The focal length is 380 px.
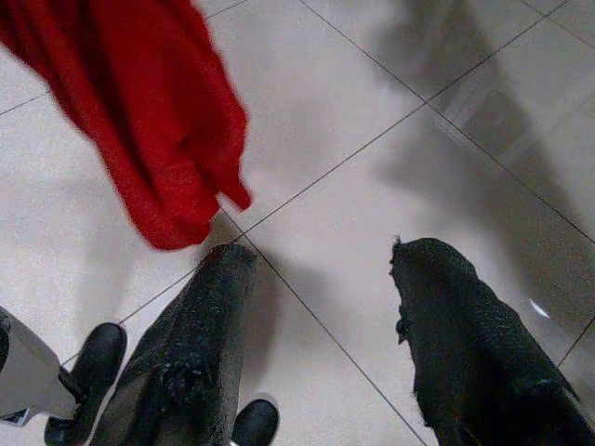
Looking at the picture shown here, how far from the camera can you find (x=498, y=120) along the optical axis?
35.27 inches

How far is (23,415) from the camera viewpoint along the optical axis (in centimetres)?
42.4

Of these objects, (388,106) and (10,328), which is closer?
(10,328)

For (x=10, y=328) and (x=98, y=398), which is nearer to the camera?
(x=10, y=328)

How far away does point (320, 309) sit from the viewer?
2.206 ft

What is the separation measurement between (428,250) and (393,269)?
0.055 feet

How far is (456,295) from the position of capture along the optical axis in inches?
2.80

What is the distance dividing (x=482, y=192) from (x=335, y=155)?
0.34 meters

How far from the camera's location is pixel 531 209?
82.4cm

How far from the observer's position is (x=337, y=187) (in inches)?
31.09

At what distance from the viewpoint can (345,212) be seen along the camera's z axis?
766 millimetres

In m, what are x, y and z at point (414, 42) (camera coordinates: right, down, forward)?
(0.302, -0.467, 0.969)

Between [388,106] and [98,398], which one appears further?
[388,106]

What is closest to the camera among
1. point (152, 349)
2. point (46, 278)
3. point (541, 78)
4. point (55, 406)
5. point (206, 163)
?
point (152, 349)

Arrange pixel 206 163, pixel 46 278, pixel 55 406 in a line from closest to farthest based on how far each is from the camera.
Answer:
pixel 206 163 → pixel 55 406 → pixel 46 278

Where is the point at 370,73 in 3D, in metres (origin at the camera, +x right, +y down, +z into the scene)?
(0.176, -0.360, 0.911)

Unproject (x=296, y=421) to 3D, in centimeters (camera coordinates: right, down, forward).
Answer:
(-0.4, 32.3, 60.0)

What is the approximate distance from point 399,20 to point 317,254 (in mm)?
698

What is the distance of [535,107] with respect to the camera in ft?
3.01

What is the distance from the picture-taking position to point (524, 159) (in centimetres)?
86.4

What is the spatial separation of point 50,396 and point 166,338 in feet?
1.71

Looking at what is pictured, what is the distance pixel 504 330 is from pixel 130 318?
0.67 m

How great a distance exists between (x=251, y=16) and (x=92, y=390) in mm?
904
